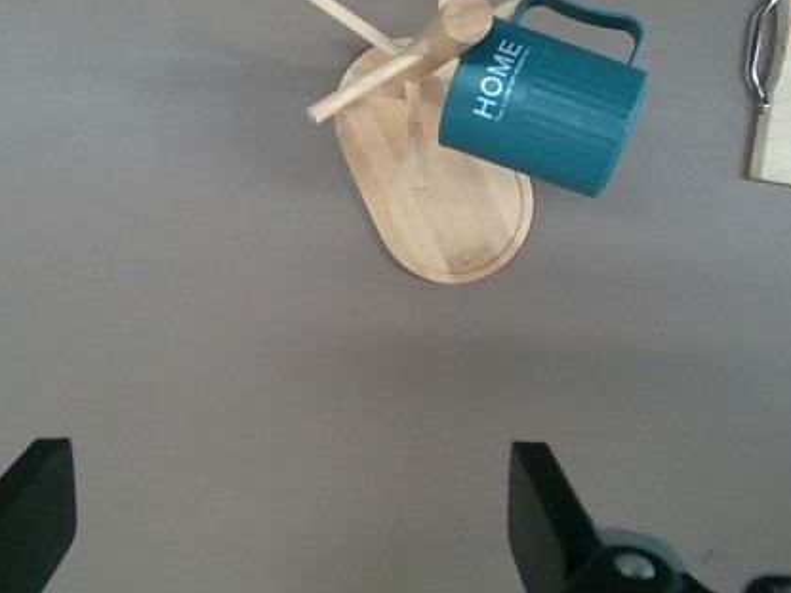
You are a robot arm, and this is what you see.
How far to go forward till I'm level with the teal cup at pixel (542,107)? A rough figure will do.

24 cm

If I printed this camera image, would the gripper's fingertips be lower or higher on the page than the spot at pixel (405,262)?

lower

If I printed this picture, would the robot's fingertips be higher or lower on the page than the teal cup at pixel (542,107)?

lower

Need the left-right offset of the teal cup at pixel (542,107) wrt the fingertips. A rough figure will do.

12 cm right

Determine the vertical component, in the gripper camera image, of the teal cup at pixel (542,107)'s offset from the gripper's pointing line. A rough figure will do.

9 cm up

